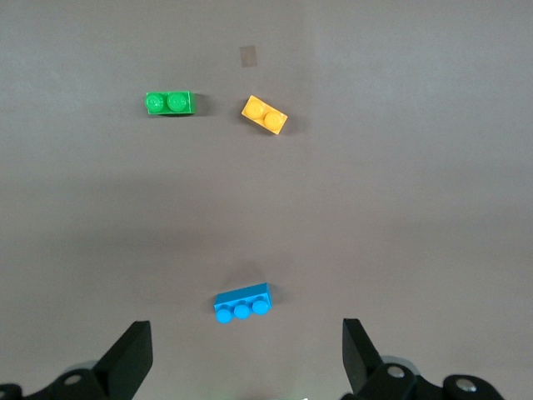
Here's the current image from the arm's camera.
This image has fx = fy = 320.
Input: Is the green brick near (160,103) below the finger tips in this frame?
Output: No
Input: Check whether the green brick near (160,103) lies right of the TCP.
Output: No
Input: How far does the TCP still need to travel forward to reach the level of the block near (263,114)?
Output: Approx. 33 centimeters
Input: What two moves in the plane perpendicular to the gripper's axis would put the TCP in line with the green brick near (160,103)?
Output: Left 14 centimeters and up 18 centimeters
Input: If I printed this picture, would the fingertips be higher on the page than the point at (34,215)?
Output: No
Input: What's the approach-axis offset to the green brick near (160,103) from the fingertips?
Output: Approx. 31 centimeters
